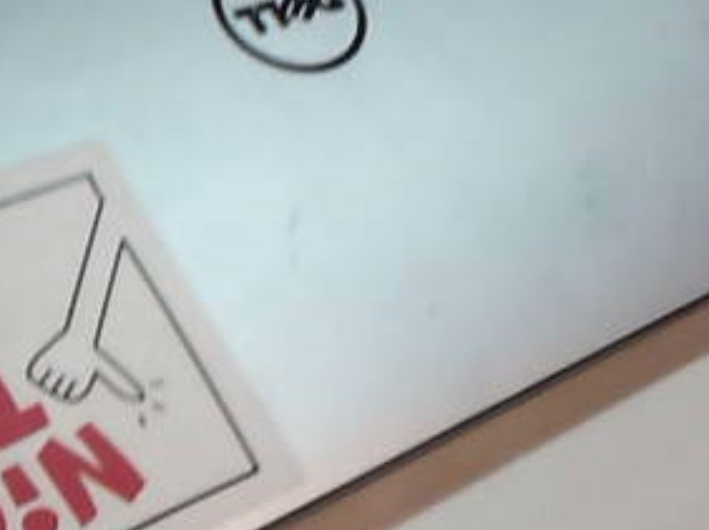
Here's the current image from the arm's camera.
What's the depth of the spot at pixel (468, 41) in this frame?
The spot at pixel (468, 41) sits about 30.7 cm away.
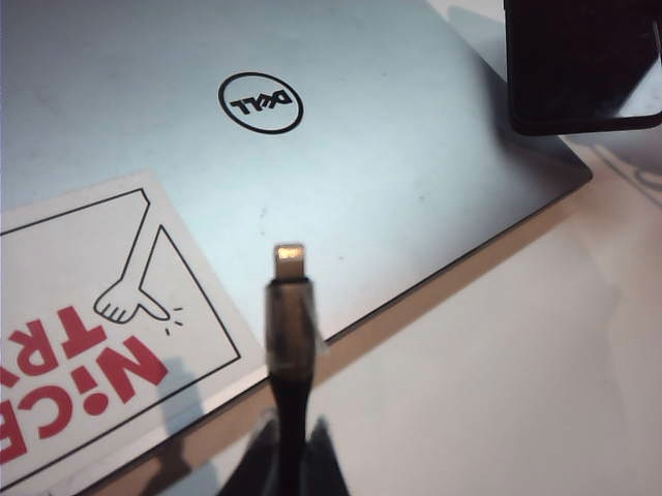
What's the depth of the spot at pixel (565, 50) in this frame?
The spot at pixel (565, 50) sits about 26.3 cm away.
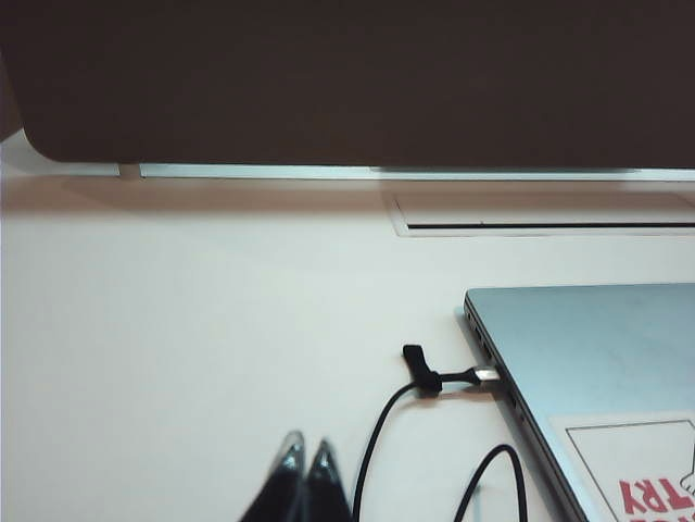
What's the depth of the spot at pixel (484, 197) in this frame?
The spot at pixel (484, 197) sits about 61.2 cm away.
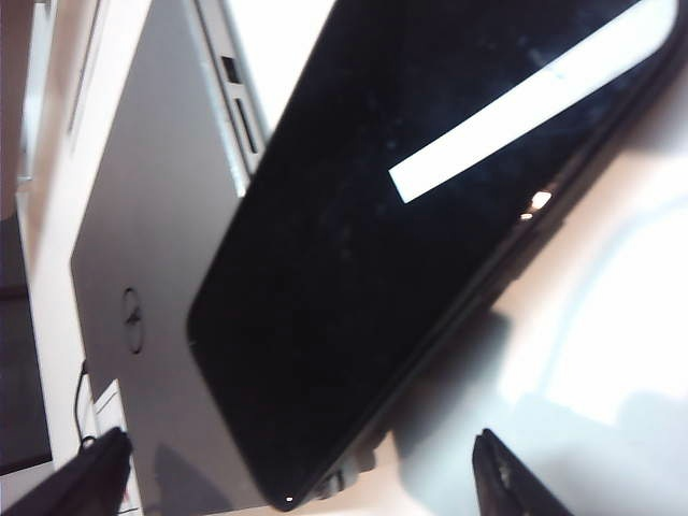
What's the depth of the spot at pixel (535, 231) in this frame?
The spot at pixel (535, 231) sits about 8.9 cm away.
